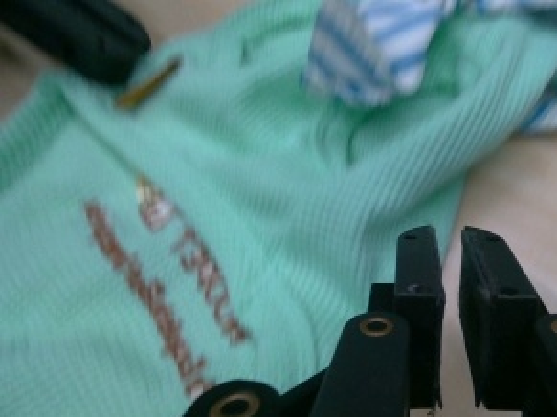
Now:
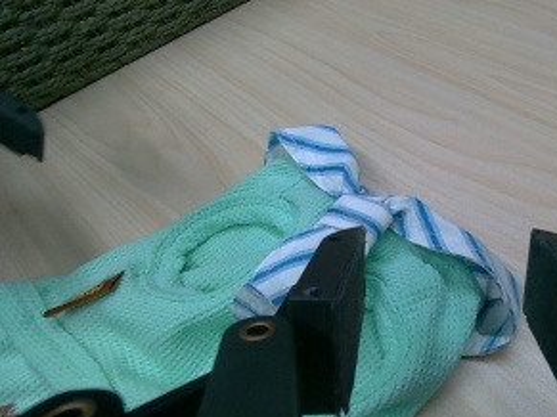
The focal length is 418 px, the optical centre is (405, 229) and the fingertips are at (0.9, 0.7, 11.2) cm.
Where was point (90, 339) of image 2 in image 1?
[160, 120]
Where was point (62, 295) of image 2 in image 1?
[125, 85]
